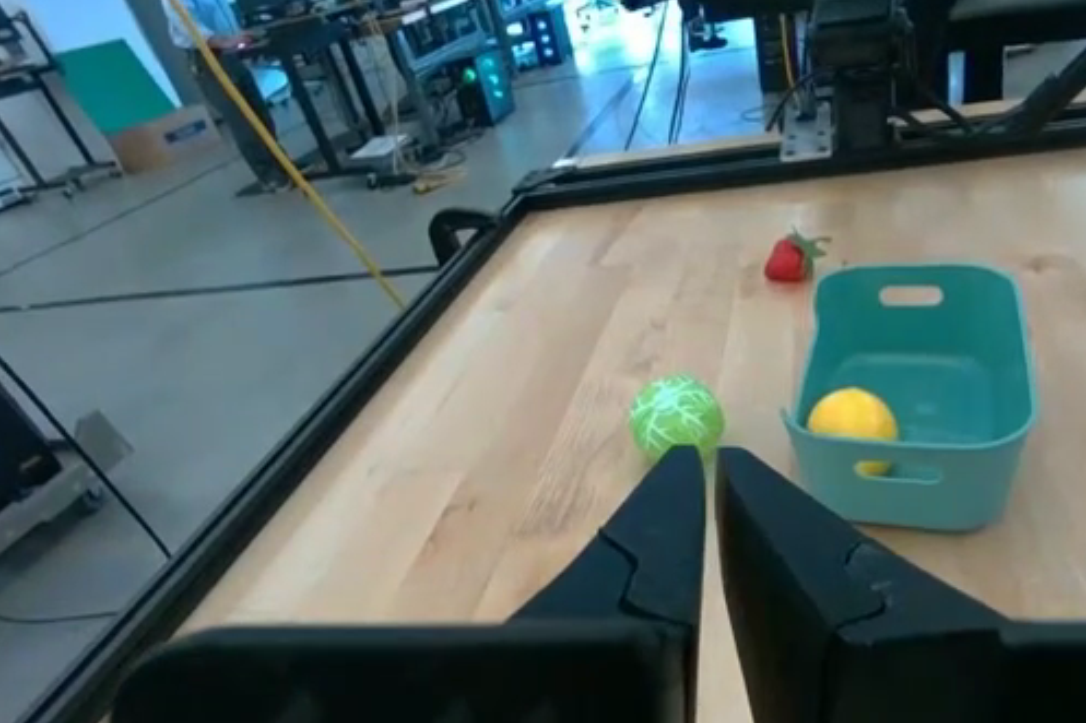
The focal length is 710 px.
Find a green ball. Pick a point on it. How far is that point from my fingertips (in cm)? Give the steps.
Where the fingertips would meet: at (713, 483), depth ≈ 11.0 cm
Green ball: at (674, 416), depth ≈ 36.9 cm
Forward = object depth − fingertip depth = 36.9 − 11.0 = 25.9 cm
Right of the fingertips ≈ 0.4 cm
Down from the fingertips ≈ 1.0 cm
Total distance = √(forward² + right² + down²) = √(25.9² + 0.4² + 1.0²) = 25.9 cm
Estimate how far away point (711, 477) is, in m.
0.341
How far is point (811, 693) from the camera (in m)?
0.066
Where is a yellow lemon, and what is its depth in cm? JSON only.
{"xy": [853, 416], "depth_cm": 33.0}
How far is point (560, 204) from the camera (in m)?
0.795
